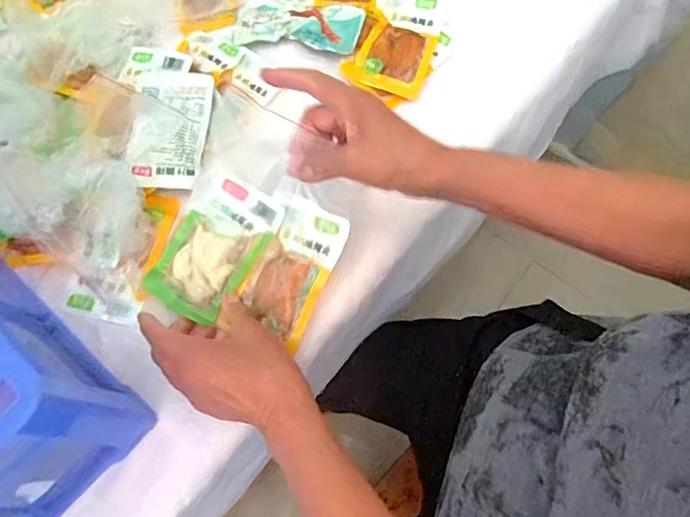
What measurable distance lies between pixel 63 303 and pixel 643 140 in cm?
130.0

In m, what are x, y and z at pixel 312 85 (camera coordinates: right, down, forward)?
(-0.026, -0.141, 0.386)

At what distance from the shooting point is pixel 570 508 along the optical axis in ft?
0.865

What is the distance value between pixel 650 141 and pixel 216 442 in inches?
49.13

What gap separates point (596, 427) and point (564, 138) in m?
1.214

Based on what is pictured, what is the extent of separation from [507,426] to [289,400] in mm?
163

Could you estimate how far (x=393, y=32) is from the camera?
0.562m

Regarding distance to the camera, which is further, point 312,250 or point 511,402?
point 312,250

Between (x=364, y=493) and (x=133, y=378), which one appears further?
(x=133, y=378)

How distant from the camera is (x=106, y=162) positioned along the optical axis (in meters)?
0.430

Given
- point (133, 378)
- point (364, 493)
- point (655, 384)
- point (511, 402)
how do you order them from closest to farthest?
1. point (655, 384)
2. point (364, 493)
3. point (511, 402)
4. point (133, 378)

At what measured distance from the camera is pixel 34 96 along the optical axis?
0.479 meters

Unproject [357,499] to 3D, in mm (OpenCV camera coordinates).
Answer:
(8, 161, 317)

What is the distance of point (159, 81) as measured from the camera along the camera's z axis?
0.526 metres

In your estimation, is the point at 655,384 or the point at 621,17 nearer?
the point at 655,384

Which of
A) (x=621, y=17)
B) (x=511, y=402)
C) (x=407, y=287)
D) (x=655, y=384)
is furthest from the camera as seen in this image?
(x=621, y=17)

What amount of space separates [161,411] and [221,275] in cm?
13.1

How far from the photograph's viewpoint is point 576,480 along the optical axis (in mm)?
268

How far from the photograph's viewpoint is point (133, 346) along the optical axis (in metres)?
0.448

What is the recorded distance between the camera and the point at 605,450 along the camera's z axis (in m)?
0.256

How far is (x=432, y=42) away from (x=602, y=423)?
1.518 ft

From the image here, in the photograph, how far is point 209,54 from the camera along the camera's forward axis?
22.35 inches

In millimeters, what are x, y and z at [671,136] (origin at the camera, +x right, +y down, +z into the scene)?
(783, -294, 1138)
